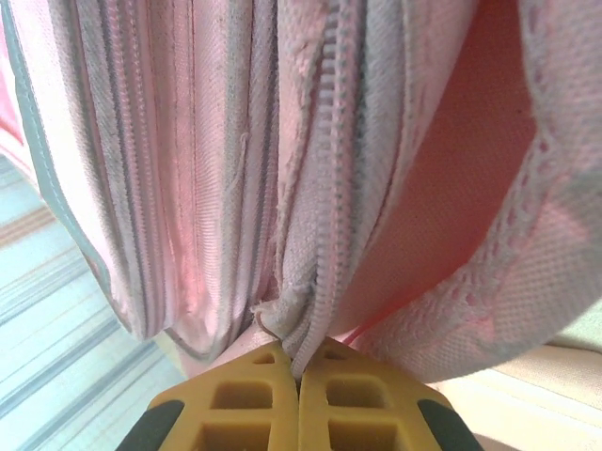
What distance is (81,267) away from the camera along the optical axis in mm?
646

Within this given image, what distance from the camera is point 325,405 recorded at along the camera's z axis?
6.2cm

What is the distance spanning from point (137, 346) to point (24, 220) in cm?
28.7

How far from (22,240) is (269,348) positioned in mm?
690

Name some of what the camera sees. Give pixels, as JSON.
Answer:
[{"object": "bag", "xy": [197, 141]}]

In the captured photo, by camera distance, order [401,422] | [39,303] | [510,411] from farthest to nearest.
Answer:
[39,303]
[510,411]
[401,422]

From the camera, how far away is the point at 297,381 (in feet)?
0.230

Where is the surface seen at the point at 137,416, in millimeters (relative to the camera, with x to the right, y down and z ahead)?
(-281, 338, 641)

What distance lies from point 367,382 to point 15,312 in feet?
2.278

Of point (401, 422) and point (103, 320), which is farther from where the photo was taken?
point (103, 320)

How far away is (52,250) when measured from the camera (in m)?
0.627

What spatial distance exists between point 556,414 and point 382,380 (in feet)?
0.527

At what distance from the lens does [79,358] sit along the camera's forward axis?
24.11 inches

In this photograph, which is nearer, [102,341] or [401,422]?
[401,422]

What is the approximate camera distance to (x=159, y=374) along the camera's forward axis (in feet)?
2.218

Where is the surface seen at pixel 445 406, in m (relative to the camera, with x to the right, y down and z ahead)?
(0.024, 0.031, 0.061)

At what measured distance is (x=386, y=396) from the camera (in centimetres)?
6.5

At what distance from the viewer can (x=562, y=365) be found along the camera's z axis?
0.543ft
